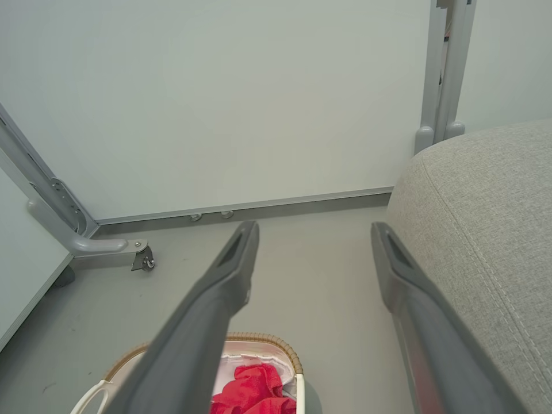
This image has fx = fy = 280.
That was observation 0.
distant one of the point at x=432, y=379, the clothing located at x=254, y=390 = The clothing located at x=254, y=390.
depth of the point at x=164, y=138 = 696 mm.
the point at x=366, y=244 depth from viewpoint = 677 mm.
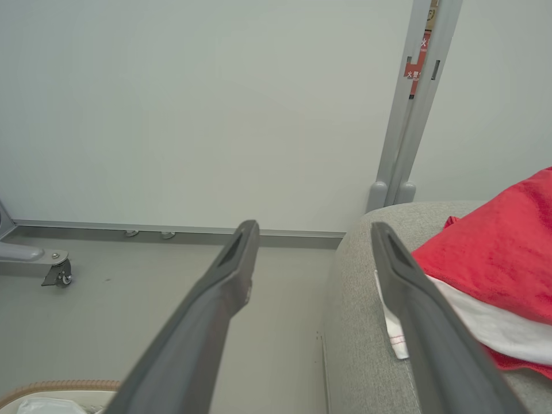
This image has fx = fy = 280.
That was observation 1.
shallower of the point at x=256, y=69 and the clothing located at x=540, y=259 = The clothing located at x=540, y=259.
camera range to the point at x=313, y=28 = 483 mm.
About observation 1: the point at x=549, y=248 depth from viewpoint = 177 mm.
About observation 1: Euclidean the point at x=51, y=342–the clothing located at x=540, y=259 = 785 mm.
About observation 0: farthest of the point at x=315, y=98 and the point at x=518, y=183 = The point at x=315, y=98.
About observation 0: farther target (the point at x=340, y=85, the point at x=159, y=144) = The point at x=159, y=144.
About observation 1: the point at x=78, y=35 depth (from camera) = 521 mm.
